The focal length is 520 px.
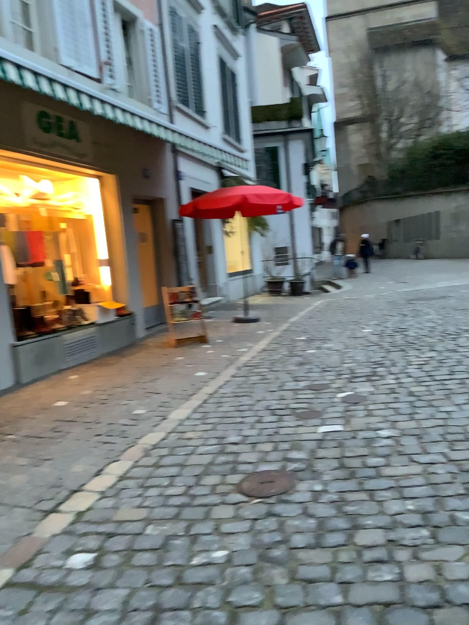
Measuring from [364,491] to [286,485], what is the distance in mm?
401

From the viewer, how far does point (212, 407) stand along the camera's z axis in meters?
4.12

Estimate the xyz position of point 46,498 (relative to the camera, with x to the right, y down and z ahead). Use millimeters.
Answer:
(-1025, 1055, 2848)

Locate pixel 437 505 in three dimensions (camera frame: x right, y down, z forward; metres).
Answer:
(0.91, 0.90, 2.33)

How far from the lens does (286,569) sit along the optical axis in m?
2.02

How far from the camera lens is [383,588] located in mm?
1836

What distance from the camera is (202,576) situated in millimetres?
2043

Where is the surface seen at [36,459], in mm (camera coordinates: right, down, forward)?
(-1273, 993, 3363)

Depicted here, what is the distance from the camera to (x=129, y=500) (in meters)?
2.75

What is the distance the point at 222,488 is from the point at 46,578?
0.95 meters

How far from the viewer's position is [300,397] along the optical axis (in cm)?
416

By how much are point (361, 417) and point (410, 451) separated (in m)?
0.65

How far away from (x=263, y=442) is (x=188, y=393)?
4.40 ft

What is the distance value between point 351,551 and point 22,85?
3512mm

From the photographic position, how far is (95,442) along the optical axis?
3.59m

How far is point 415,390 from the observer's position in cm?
397

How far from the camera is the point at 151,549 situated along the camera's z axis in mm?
2277
